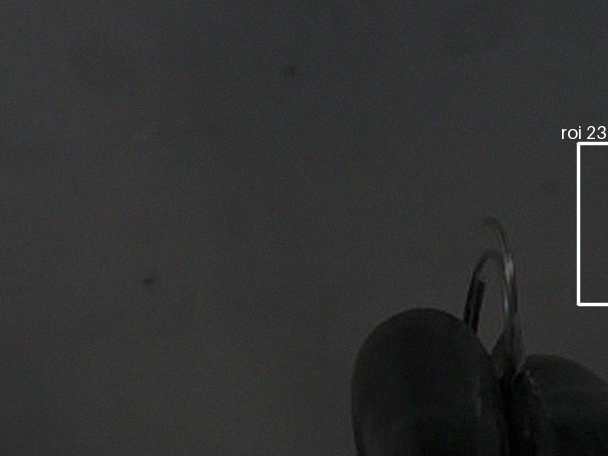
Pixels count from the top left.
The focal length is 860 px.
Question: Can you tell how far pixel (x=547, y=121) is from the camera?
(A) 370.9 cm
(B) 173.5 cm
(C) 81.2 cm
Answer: C

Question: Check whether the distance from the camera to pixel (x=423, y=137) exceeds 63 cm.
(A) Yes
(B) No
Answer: A

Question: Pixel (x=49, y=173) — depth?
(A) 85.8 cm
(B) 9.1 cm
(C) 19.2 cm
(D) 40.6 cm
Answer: A

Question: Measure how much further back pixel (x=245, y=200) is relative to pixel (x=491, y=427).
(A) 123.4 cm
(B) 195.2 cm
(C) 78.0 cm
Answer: C

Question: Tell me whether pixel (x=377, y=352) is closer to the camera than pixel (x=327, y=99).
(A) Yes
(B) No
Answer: A

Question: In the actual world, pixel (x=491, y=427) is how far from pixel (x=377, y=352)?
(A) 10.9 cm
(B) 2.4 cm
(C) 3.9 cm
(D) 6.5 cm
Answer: B

